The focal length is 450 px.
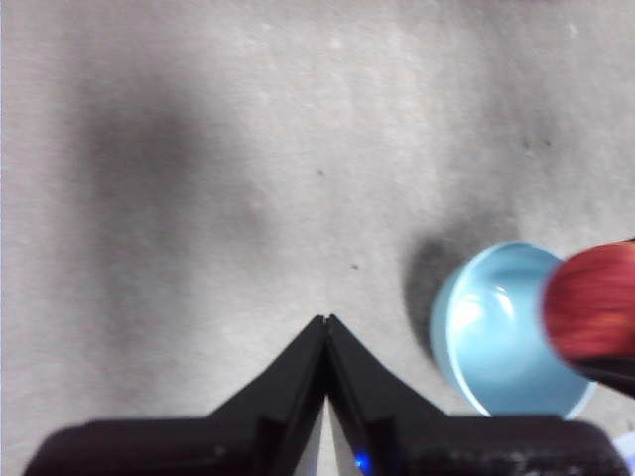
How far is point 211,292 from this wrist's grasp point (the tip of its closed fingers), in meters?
0.17

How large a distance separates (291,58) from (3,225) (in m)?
0.21

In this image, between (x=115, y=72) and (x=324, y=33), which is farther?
(x=324, y=33)

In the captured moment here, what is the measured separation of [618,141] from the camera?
0.43 metres

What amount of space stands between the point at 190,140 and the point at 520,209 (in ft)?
0.87

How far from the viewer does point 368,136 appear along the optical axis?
34.1cm

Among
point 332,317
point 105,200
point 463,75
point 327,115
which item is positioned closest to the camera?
point 332,317

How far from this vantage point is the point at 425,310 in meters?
0.33

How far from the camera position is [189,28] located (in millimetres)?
312

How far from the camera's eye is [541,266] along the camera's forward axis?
1.034 feet

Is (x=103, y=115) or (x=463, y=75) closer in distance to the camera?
(x=103, y=115)

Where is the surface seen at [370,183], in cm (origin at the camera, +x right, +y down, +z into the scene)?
(3.4, -4.1, 33.5)

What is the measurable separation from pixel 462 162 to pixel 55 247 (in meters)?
0.29

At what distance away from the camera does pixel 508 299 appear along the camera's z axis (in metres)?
0.35

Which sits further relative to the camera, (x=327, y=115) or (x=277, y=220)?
(x=327, y=115)

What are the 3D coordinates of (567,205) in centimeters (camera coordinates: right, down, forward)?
(20.9, -2.9, 39.2)

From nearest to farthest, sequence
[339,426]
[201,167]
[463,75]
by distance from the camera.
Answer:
[339,426] → [201,167] → [463,75]

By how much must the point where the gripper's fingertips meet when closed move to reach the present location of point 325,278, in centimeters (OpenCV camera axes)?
(0.1, 0.0, 17.8)

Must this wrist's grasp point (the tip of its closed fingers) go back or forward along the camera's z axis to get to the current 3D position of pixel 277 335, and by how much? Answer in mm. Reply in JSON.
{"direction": "forward", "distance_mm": 160}

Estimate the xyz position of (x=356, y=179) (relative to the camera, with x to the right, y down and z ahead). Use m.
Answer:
(0.023, -0.043, 0.332)

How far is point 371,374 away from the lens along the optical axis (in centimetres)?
9.4

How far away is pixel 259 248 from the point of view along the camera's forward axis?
300 mm

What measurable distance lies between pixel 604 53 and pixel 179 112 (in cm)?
40.9

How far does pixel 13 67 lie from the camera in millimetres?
273

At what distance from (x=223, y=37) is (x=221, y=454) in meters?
0.32

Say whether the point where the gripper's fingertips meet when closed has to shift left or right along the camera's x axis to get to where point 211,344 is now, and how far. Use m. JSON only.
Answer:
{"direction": "left", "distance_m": 0.070}
